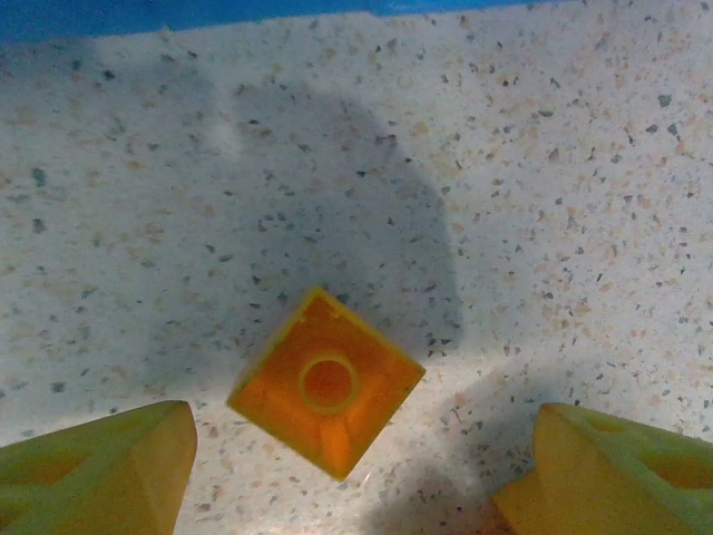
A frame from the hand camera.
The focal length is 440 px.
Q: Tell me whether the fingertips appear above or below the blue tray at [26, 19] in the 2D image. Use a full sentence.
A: The fingertips appear below the blue tray at [26, 19] in the 2D image.
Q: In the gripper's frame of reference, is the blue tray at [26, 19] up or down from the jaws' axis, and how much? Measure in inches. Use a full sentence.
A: For the arm to point straight at the blue tray at [26, 19], its up/down shift in the gripper's frame is 3.1 inches up.
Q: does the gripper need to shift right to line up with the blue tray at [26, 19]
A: No
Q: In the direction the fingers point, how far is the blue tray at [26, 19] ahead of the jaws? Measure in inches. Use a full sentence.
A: Depth-wise, along the approach, the blue tray at [26, 19] lies in front of the fingers by 1.9 inches.
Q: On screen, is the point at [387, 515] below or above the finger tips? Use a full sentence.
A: The point at [387, 515] appears below the finger tips in the picture.
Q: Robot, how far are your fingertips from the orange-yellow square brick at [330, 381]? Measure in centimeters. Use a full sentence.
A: The gap from the gripper tips to the orange-yellow square brick at [330, 381] is around 1.2 centimeters.
